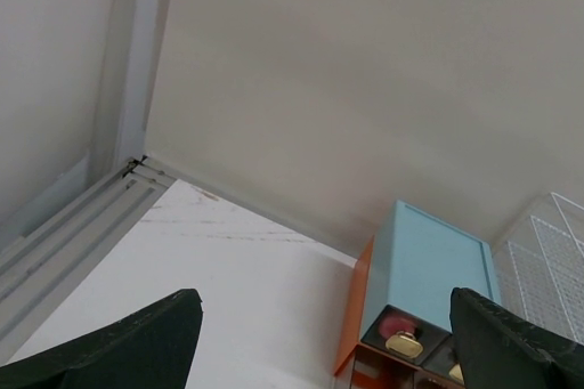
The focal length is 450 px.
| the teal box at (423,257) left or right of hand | right |
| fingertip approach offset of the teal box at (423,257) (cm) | 27.3 |
